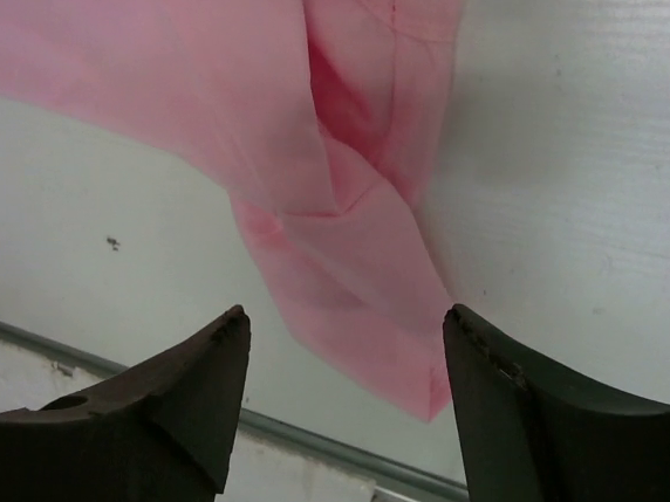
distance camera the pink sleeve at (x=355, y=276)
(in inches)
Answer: The camera is 8 in from the pink sleeve at (x=355, y=276).
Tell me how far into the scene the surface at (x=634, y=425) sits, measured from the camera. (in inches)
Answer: The camera is 2 in from the surface at (x=634, y=425).
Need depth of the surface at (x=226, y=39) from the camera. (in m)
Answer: Depth: 0.18 m.
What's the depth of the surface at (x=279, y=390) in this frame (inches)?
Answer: 12 in.
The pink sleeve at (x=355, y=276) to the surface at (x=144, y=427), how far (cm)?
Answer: Close to 14 cm.
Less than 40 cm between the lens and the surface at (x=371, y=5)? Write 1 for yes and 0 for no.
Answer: 1
